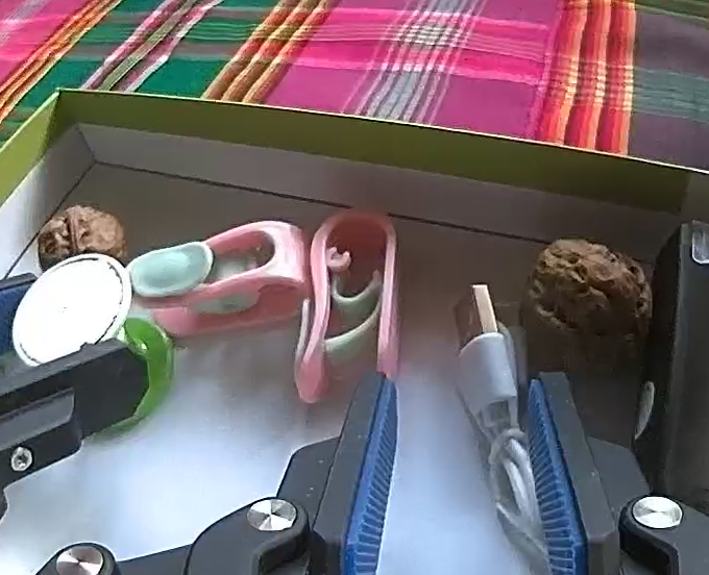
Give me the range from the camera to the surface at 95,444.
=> 6.2 inches
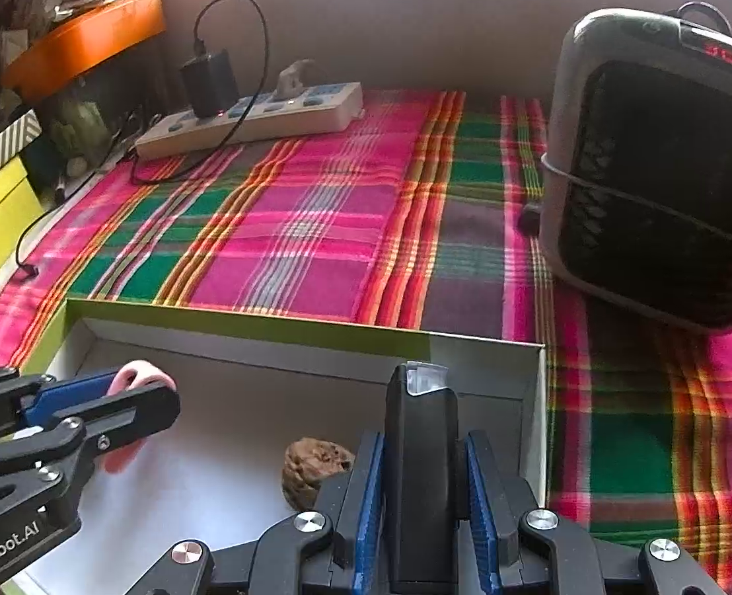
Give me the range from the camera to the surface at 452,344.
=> 5.1 inches
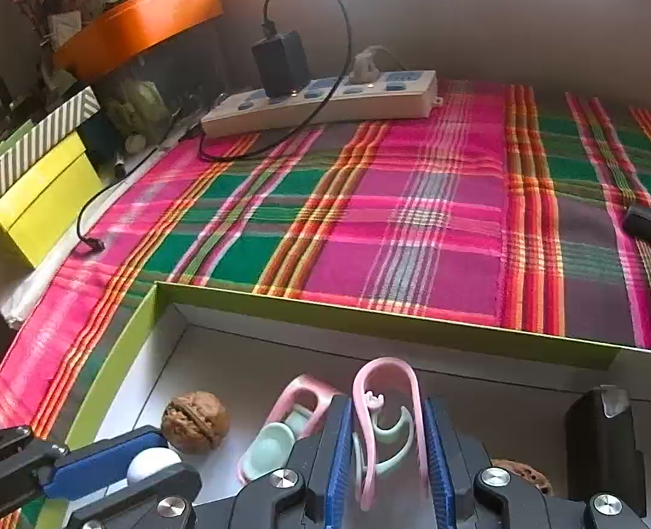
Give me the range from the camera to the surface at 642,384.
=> 3.7 inches
